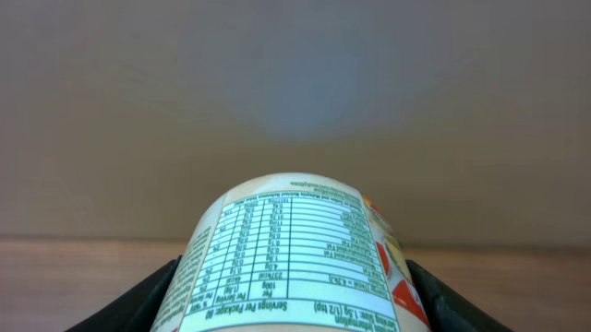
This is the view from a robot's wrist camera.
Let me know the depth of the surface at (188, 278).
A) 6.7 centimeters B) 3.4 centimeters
A

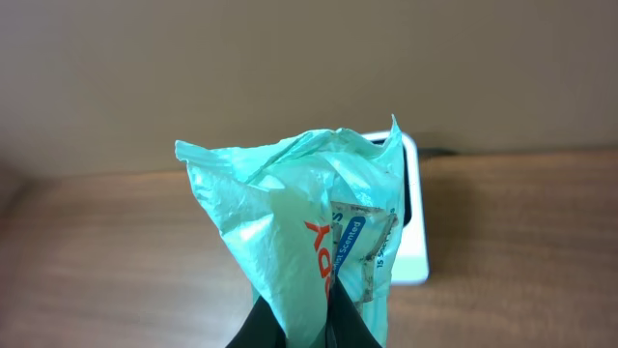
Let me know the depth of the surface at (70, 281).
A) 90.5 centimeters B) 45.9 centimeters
B

